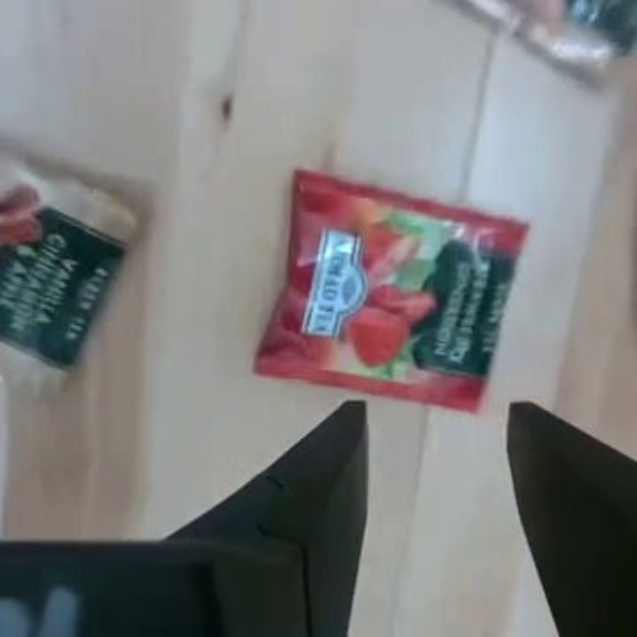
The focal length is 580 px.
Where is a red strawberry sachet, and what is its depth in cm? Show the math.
Location: (384, 326)
Endpoints: (287, 273), (502, 319)
Apparent size = √((502 − 287)² + (319 − 273)²) = 220 px
Real size ≈ 7.2 cm
Distance = focal length × real size / apparent size = 580 × 7.2 / 220 = 19.0 cm
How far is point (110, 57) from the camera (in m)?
0.164
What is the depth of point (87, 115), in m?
0.166
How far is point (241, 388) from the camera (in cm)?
18.6
